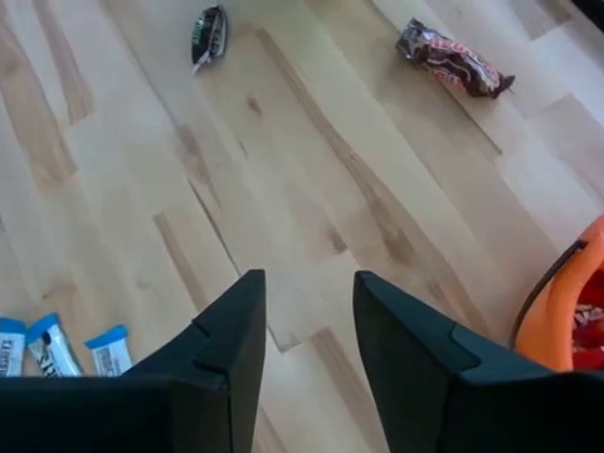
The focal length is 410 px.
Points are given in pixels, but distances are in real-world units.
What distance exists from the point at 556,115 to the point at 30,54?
0.498 m

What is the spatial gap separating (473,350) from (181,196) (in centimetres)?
31.9

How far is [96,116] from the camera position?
38.2 cm

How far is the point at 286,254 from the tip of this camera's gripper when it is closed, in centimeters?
22.5

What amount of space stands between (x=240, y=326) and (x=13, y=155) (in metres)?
0.421

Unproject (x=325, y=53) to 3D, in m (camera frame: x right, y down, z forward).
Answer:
(0.021, -0.156, 0.369)

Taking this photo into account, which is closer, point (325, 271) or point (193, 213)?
point (325, 271)

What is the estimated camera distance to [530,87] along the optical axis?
342 mm

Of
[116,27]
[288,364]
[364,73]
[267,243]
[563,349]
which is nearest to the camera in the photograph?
[563,349]

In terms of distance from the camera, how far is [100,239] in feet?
1.162

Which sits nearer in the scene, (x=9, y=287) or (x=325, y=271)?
(x=325, y=271)

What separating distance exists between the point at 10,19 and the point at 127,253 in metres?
0.304

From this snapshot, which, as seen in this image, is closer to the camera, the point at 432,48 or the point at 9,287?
the point at 432,48

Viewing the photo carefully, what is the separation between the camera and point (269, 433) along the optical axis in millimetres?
305

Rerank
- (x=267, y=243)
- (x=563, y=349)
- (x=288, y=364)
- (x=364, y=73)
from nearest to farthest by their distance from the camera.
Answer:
(x=563, y=349)
(x=288, y=364)
(x=267, y=243)
(x=364, y=73)

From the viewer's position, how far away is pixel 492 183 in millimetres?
328

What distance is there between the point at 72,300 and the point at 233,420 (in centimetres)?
34.2

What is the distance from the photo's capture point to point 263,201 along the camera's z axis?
34.5cm

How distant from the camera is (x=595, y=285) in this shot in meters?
0.274

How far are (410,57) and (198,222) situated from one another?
0.224m

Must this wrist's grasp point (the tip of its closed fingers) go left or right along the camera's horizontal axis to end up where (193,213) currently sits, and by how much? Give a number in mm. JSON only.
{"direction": "left", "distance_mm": 99}

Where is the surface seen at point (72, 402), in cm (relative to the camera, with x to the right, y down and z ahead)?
(-1.9, 1.5, 3.3)

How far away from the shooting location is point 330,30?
37.4cm

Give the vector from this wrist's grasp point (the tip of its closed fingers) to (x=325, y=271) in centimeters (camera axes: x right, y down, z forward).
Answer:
(1.3, 1.8, 21.8)

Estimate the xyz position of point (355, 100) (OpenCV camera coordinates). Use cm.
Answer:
(4.6, -10.9, 35.6)

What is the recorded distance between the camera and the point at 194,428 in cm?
4.0

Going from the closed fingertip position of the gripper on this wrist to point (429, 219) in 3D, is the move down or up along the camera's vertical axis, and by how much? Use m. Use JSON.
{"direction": "up", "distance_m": 0.023}
